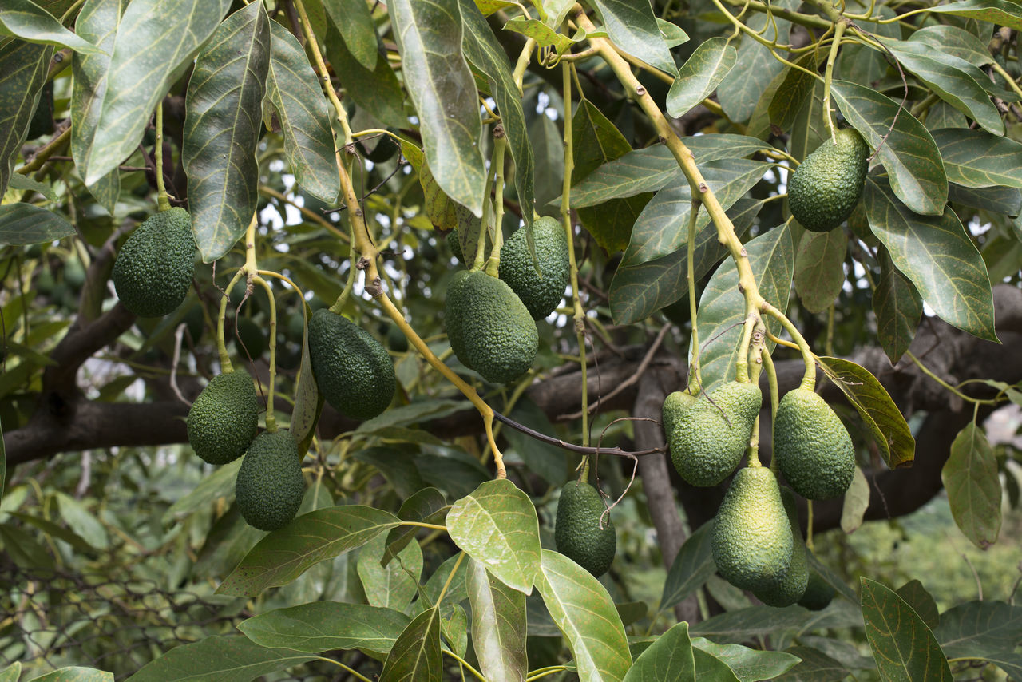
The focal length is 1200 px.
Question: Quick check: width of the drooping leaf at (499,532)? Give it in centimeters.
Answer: 6.1 centimeters

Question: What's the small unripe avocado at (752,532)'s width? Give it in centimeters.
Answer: 5.9 centimeters

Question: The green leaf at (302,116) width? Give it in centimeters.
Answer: 5.5 centimeters

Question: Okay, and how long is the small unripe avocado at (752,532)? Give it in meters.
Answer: 0.093 meters

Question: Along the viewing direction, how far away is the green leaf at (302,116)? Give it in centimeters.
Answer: 102.8 centimeters

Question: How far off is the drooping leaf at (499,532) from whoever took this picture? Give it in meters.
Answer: 0.895 meters

